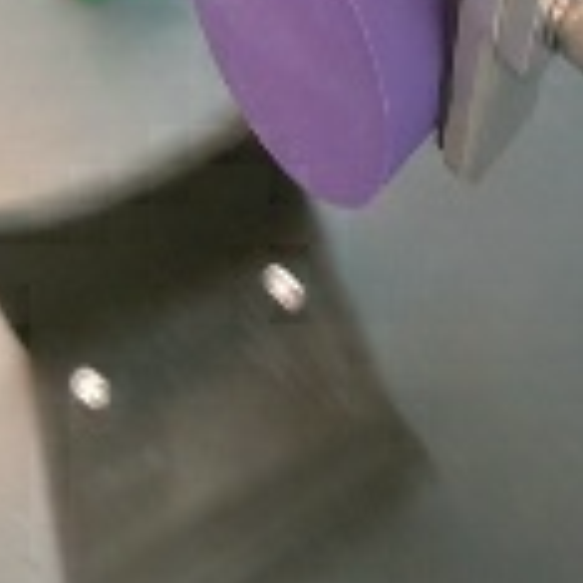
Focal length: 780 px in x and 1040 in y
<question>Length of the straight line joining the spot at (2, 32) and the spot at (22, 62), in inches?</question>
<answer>0.8 in</answer>
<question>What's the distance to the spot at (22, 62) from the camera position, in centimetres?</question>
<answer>36.2 cm</answer>
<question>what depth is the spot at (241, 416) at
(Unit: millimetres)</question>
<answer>289 mm</answer>
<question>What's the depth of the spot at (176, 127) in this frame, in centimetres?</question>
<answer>34.4 cm</answer>
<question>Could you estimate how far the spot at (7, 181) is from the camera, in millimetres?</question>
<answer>340 mm</answer>
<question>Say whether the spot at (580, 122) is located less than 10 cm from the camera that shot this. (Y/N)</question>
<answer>N</answer>
